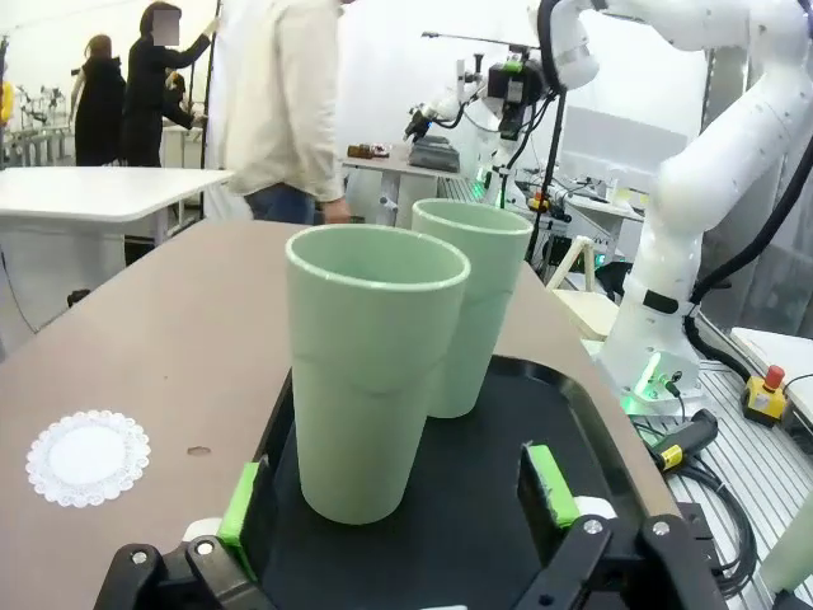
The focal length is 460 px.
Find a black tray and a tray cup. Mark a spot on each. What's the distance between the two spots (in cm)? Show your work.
Black tray: at (455, 545), depth: about 24.6 cm
Tray cup: at (376, 292), depth: about 17.6 cm
Offset in the image plane: about 15.1 cm
Depth offset = 24.6 - 17.6 = 7.0 cm
Total distance = sqrt(offset in the image plane^2 + depth offset^2) = sqrt(15.1^2 + 7.0^2) = 16.6 cm
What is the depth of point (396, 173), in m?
1.863
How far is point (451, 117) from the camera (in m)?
1.953
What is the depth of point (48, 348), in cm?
35.0
